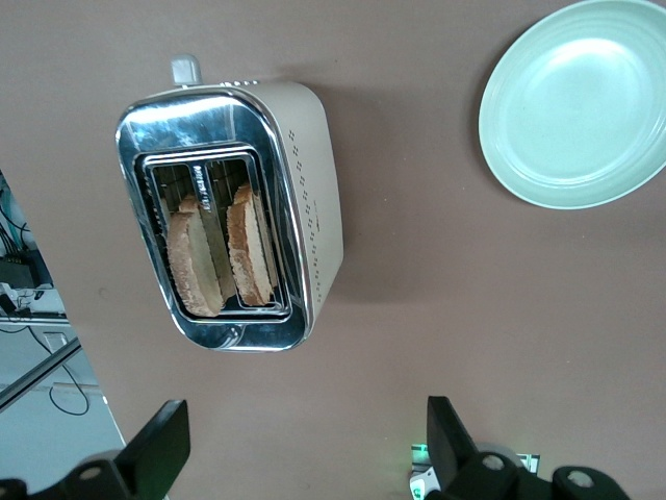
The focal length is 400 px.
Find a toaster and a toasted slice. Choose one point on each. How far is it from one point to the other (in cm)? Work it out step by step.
Toaster: at (200, 141), depth: about 32.1 cm
Toasted slice: at (246, 249), depth: about 31.5 cm
Difference across the image: about 9.5 cm
Depth difference = 32.1 - 31.5 = 0.6 cm
Straight-line distance = sqrt(difference across the image^2 + depth difference^2) = sqrt(9.5^2 + 0.6^2) = 9.5 cm
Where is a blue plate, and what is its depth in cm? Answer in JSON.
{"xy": [572, 117], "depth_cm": 41.9}
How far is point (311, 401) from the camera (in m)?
0.671
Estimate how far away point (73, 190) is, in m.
0.583
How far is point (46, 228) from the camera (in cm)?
62.2
